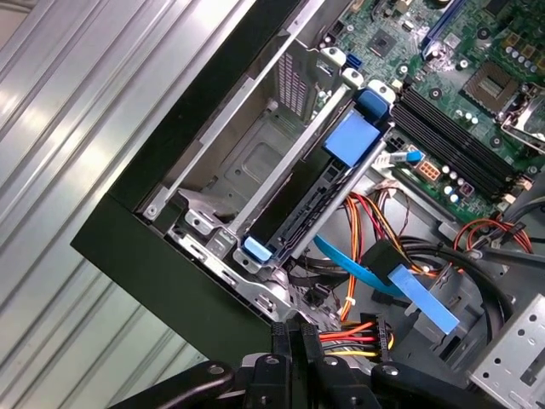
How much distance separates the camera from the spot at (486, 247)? 0.304 meters
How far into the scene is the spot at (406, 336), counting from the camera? 0.327 meters
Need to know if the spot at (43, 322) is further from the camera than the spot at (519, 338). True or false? true
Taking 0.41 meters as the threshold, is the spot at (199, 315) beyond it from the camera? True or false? false
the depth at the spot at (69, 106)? 0.358 meters
